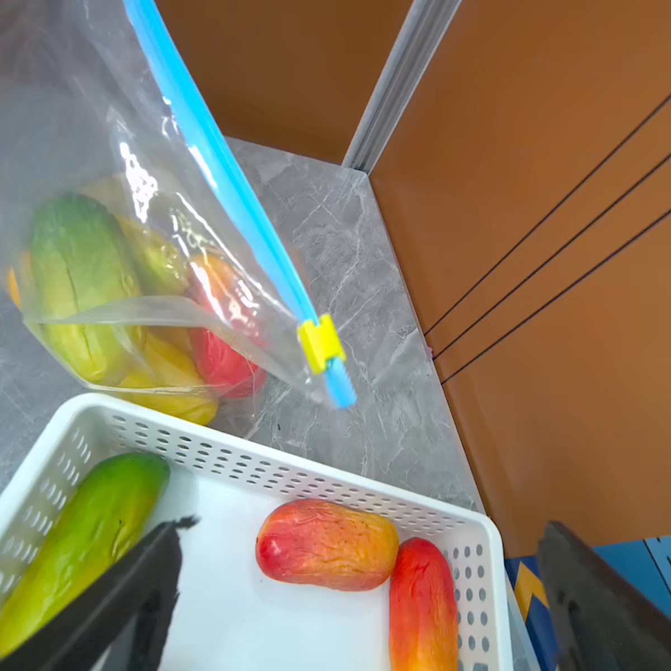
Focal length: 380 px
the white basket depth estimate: 0.285 m
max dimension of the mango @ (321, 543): 0.114 m
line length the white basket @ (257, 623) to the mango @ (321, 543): 0.073 m
